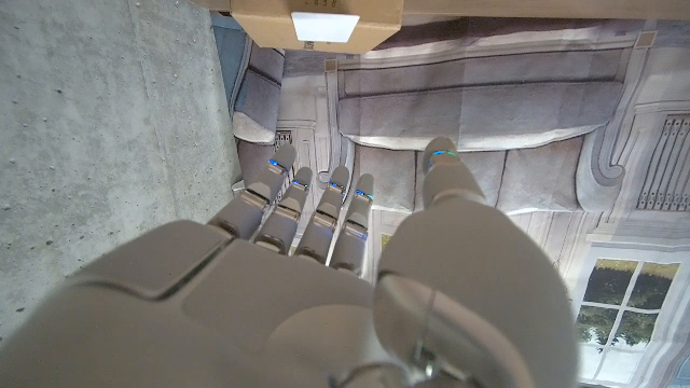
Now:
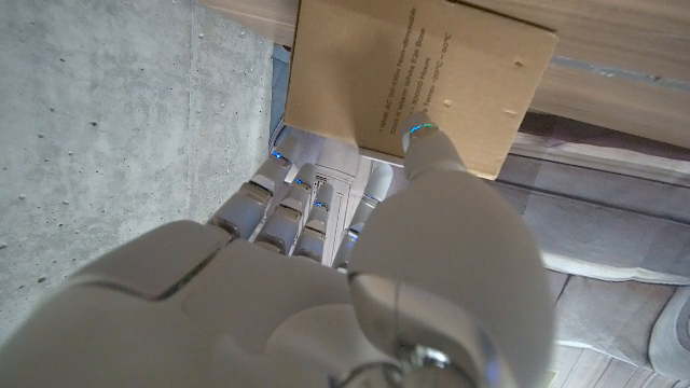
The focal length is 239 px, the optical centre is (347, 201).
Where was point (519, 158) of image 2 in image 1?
[448, 63]
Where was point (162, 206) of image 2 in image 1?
[142, 176]
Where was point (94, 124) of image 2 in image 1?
[59, 91]
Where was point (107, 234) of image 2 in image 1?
[97, 201]
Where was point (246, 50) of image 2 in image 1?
[184, 19]
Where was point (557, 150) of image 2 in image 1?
[474, 46]
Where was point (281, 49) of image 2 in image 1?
[219, 15]
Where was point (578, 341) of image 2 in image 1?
[527, 207]
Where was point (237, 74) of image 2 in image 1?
[182, 45]
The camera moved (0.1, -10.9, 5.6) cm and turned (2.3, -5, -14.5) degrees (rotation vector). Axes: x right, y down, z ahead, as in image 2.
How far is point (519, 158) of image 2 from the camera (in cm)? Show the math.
Match in image 1: (448, 63)
Lens distortion: small, but non-square pixels can throw off triangulation
Estimated depth ≈ 43.2 cm
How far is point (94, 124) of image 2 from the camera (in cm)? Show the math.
Match in image 1: (59, 91)
Lens distortion: small, but non-square pixels can throw off triangulation
Estimated depth ≈ 26.1 cm
